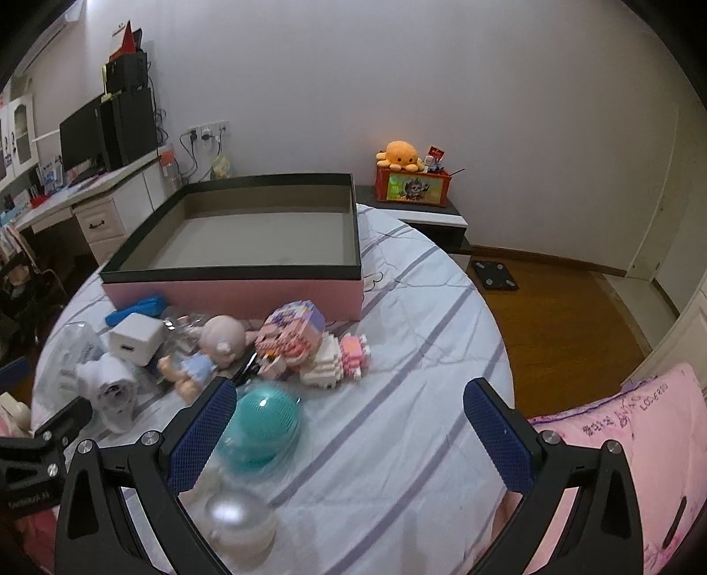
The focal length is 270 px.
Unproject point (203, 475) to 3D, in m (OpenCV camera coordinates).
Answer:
(-0.097, 0.116, 0.137)

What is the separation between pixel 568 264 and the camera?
1641mm

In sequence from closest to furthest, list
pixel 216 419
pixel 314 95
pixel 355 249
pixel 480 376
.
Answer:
pixel 216 419 < pixel 480 376 < pixel 355 249 < pixel 314 95

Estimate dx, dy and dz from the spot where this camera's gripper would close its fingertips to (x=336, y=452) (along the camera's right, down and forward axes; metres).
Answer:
(-0.008, 0.061, 0.030)

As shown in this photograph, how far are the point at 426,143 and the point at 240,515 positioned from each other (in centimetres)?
146.4

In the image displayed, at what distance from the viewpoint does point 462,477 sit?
14.3cm

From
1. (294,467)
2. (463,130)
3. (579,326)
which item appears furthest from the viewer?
(579,326)

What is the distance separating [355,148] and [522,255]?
4.353ft

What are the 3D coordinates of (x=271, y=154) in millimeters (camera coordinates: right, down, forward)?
(-382, -744, 1177)

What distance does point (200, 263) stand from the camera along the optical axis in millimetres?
297

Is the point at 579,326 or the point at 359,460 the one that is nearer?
the point at 359,460

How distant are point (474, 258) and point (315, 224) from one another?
147.9 cm

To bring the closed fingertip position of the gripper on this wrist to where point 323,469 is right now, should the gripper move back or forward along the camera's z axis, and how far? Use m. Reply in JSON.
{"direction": "forward", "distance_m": 0.021}

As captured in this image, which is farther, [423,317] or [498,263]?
[498,263]

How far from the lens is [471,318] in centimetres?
24.8

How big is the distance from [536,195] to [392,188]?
1.004 meters

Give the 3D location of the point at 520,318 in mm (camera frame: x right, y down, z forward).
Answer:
(917, 81, 1235)

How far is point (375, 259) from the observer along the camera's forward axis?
311mm

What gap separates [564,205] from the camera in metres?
1.311

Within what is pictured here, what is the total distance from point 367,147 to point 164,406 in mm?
1339

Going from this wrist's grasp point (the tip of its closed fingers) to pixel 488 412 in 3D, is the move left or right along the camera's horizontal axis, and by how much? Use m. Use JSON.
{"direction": "right", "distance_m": 0.051}

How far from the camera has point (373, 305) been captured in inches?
10.12

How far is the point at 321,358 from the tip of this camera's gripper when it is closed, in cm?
6.1

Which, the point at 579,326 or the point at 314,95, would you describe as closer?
the point at 314,95

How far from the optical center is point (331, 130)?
111.2 cm

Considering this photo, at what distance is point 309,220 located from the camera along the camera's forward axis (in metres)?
0.371

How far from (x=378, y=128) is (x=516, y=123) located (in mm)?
778
